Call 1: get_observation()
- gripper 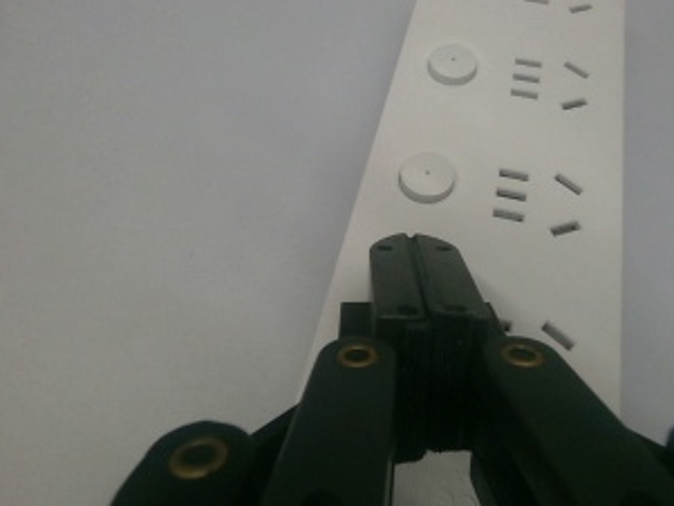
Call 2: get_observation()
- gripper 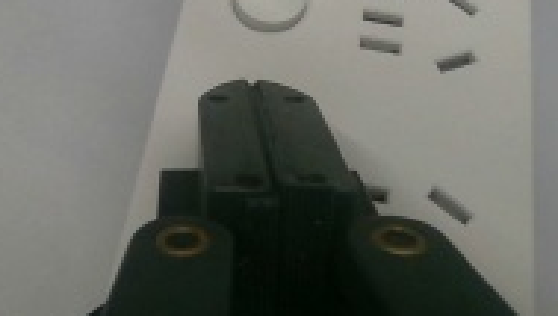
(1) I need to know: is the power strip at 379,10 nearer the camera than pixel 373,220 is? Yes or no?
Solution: no
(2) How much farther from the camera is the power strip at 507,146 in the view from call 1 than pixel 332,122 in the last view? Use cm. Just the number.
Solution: 3.0
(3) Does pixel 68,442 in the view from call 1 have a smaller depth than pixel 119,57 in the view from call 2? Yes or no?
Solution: yes
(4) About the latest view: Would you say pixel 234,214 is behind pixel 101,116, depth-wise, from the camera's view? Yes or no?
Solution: no
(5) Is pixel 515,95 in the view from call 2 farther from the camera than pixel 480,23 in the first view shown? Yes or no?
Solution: no
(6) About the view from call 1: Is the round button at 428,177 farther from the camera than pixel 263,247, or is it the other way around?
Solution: pixel 263,247
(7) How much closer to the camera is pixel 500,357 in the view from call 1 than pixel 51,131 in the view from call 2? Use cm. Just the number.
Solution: 7.7
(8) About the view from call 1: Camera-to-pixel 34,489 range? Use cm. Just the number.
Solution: 13.0
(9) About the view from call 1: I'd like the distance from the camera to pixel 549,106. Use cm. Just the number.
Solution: 14.2
